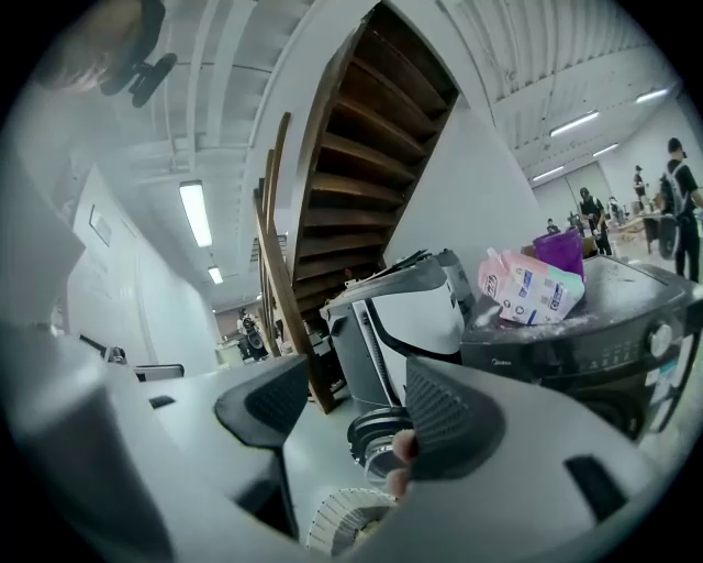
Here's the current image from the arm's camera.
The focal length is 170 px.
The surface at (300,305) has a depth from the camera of 6 ft.
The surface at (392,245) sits 7 ft from the camera.
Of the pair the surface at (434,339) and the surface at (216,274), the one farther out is the surface at (216,274).
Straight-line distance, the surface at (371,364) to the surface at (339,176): 4 ft.
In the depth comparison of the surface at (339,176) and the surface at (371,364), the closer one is the surface at (371,364).
